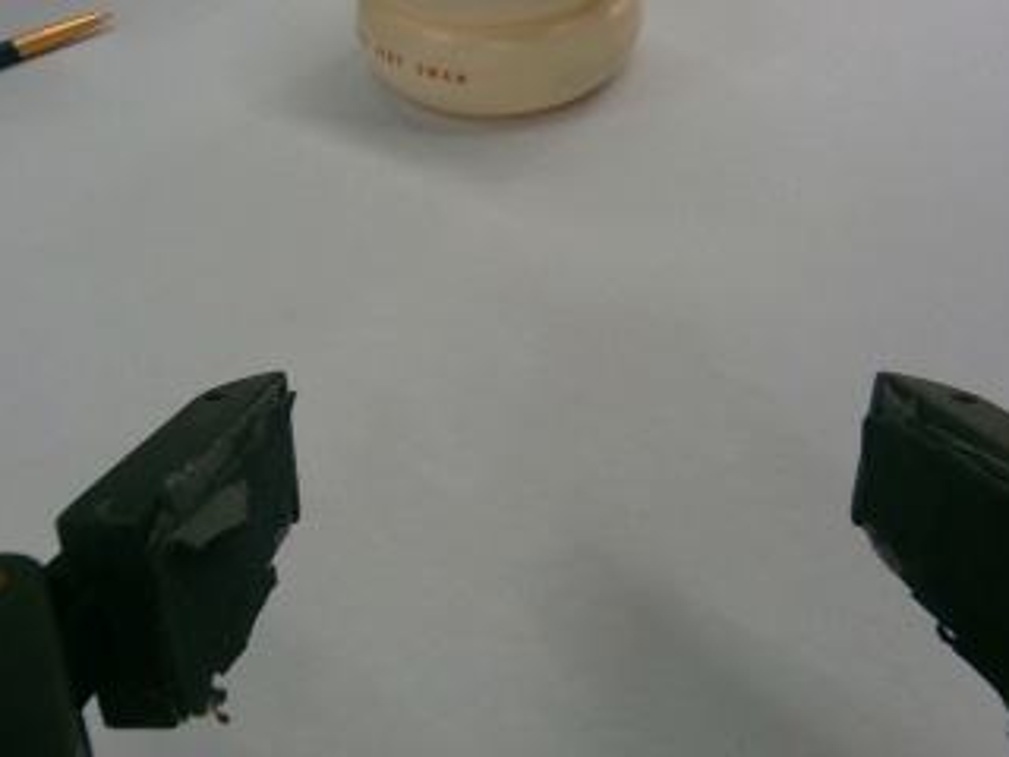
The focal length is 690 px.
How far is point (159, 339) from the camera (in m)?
0.189
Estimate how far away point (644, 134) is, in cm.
23.2
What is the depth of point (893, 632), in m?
0.135
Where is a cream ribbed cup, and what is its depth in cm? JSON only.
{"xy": [474, 55], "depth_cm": 21.4}
